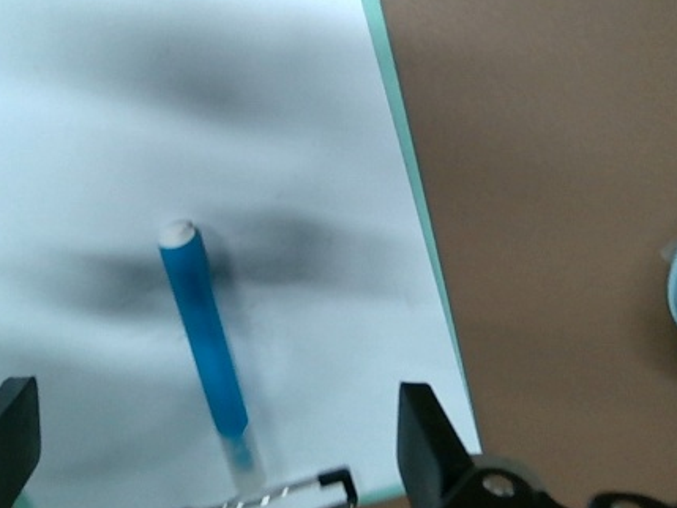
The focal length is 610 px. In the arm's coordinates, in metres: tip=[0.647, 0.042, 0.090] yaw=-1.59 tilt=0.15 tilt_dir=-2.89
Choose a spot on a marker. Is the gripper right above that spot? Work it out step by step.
Marker: pixel (182, 243)
Spot straight below the gripper: (226, 259)
Error right in the picture ≈ -0.017 m
Error up in the picture ≈ 0.013 m
Picture right, in the arm's axes = (cos(yaw), sin(yaw)) = (cos(-1.59), sin(-1.59)) = (-0.019, -1.000)
Picture up, in the arm's axes = (-sin(yaw), cos(yaw)) = (1.000, -0.019)
Move = error right · picture right + error up · picture up = -0.017 · (-0.019, -1.000) + 0.013 · (1.000, -0.019) = (0.013, 0.017) m
Target = tip + move = (0.647, 0.042) + (0.013, 0.017) = (0.660, 0.059) m
Distance to move = √(0.013² + 0.017²) = 0.021 m
Lined up (within 0.02 m)? 0.021 ≥ 0.02, so no
